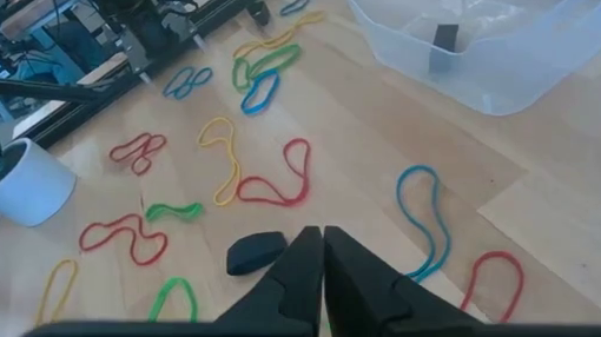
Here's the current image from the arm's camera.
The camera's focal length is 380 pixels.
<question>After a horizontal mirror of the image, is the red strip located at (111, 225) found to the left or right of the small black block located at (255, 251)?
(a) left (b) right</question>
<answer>(b)</answer>
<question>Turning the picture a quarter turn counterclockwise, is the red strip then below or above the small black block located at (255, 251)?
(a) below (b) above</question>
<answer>(a)</answer>
